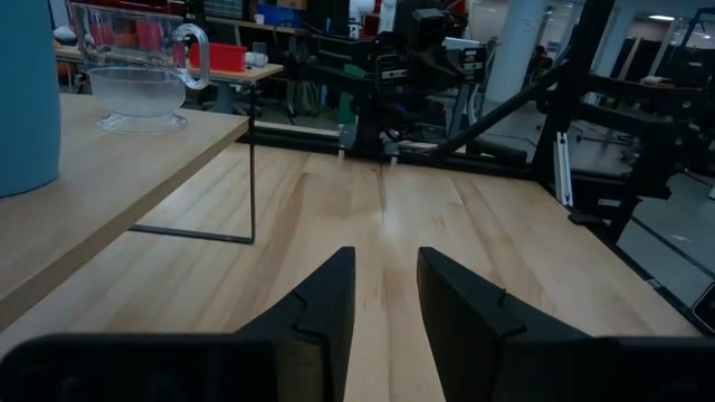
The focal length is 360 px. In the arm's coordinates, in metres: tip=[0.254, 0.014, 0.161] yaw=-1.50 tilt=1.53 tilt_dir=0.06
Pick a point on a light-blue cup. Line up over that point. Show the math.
Light-blue cup: at (28, 66)
Where the gripper would land: below the image
Offset right in the image ≈ -0.162 m
Offset up in the image ≈ 0.077 m
Image right, in the arm's axes = (cos(yaw), sin(yaw)) = (cos(-1.50), sin(-1.50)) = (0.071, -0.997)
Image up, in the arm's axes = (-sin(yaw), cos(yaw)) = (0.997, 0.071)
Move = offset right × image right + offset up × image up = -0.162 × (0.071, -0.997) + 0.077 × (0.997, 0.071) = (0.065, 0.167) m
Goal = tip + move = (0.254, 0.014) + (0.065, 0.167) = (0.319, 0.181) m
Length of the move = √(0.065² + 0.167²) = 0.179 m
Already lined up (within 0.02 m)? 0.179 ≥ 0.02, so no
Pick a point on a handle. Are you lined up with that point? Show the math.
Handle: at (187, 29)
Where the gripper would land: below the image
Offset right in the image ≈ -0.147 m
Offset up in the image ≈ 0.203 m
Image right, in the arm's axes = (cos(yaw), sin(yaw)) = (cos(-1.50), sin(-1.50)) = (0.071, -0.997)
Image up, in the arm's axes = (-sin(yaw), cos(yaw)) = (0.997, 0.071)
Move = offset right × image right + offset up × image up = -0.147 × (0.071, -0.997) + 0.203 × (0.997, 0.071) = (0.192, 0.161) m
Goal = tip + move = (0.254, 0.014) + (0.192, 0.161) = (0.446, 0.175) m
Length of the move = √(0.192² + 0.161²) = 0.251 m
Lined up (within 0.02 m)? 0.251 ≥ 0.02, so no
